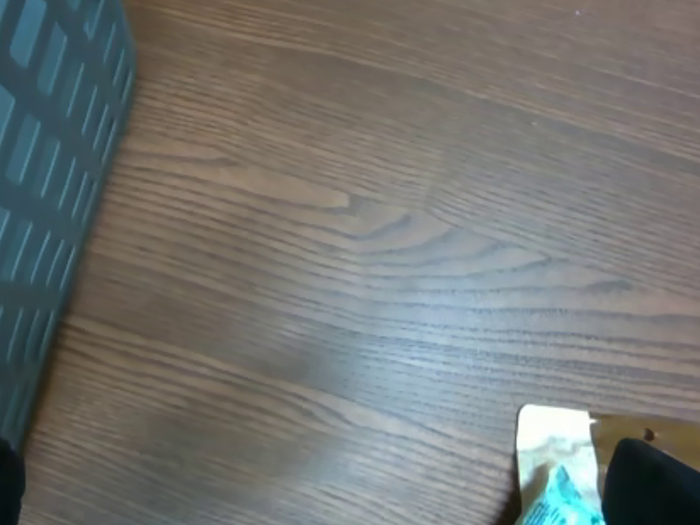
At what distance from the camera does the teal packet located at column 558, row 519 appear? Measure in cm.
30.6 cm
At what distance from the camera does pixel column 107, row 213 appear? Measure in cm.
33.9 cm
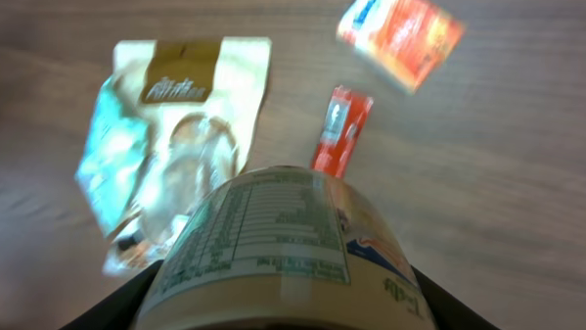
At what distance from the camera does the jar located at column 280, row 252 appear? Measure in cm.
6.6 cm
At what distance from the camera does pixel column 230, row 161 appear? Measure in cm.
28.1 cm
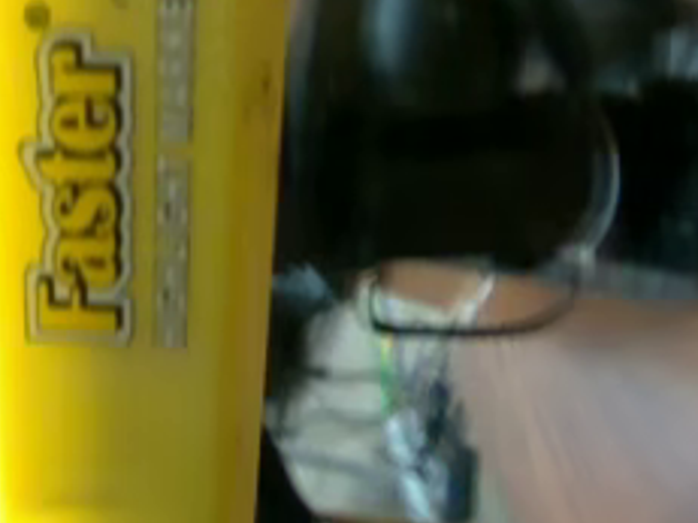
At what distance from the camera does the yellow marker pen located at column 92, row 173 appear? Measure in cm.
6.6 cm
At what distance from the camera does pixel column 614, row 198 appear? Measure in cm.
35.4 cm
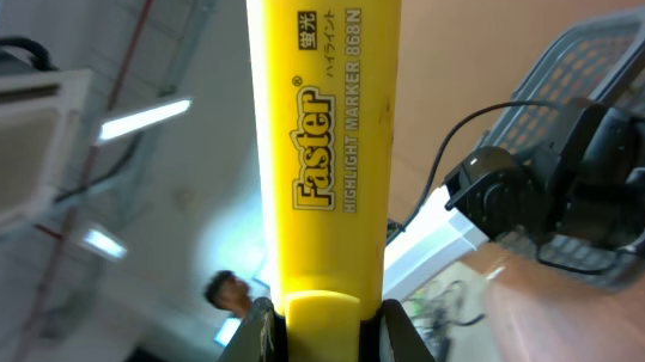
At what distance from the camera does the yellow highlighter marker located at column 322, row 143 appear? Measure in cm.
6.7 cm
At what distance from the camera does pixel column 332, row 262 appear? Measure in cm.
7.7 cm
